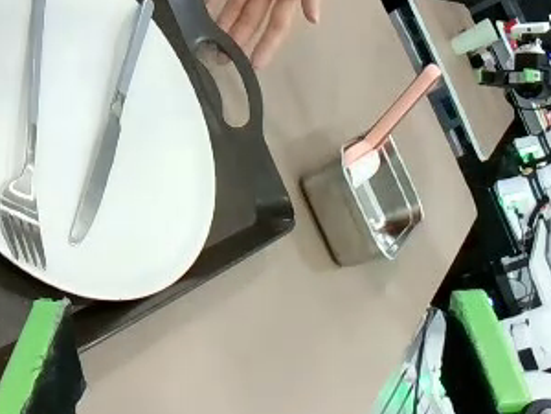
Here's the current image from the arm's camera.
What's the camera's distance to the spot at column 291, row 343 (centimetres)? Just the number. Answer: 56
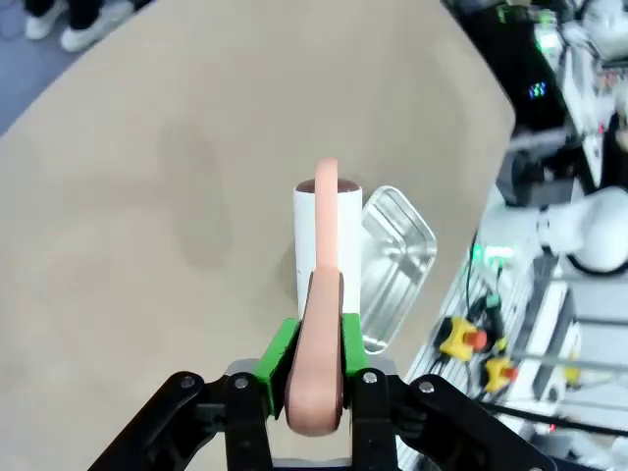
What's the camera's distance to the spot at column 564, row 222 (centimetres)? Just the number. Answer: 65
